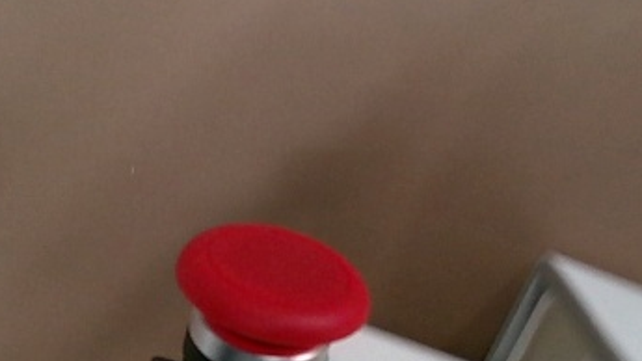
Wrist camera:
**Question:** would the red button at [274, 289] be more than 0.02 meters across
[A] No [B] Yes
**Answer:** [B] Yes

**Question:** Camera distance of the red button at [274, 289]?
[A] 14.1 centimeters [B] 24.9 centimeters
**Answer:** [A] 14.1 centimeters

